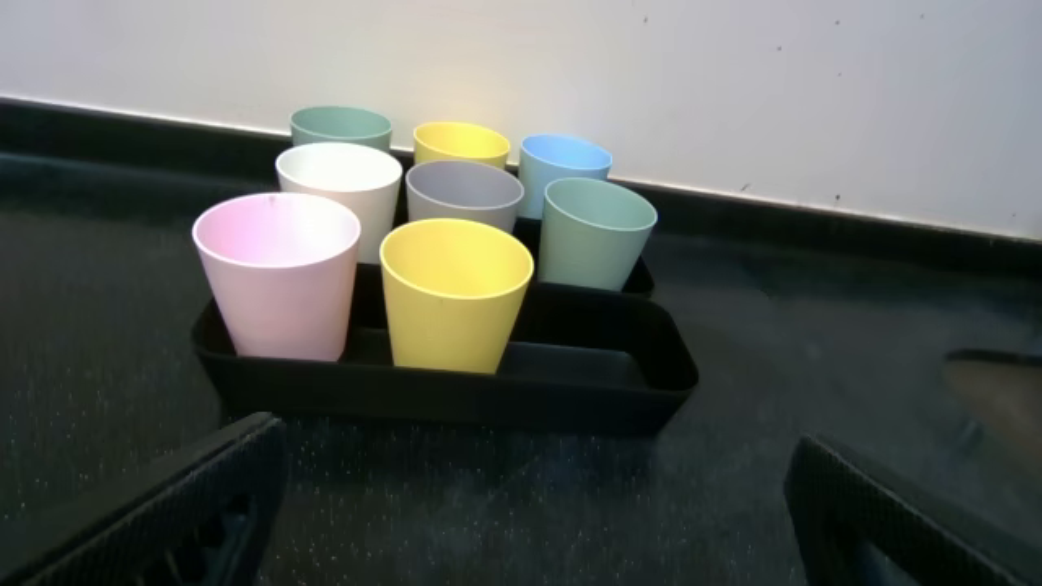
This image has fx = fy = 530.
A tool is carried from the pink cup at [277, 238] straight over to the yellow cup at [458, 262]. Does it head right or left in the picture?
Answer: right
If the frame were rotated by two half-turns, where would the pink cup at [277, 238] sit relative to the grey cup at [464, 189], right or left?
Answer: left
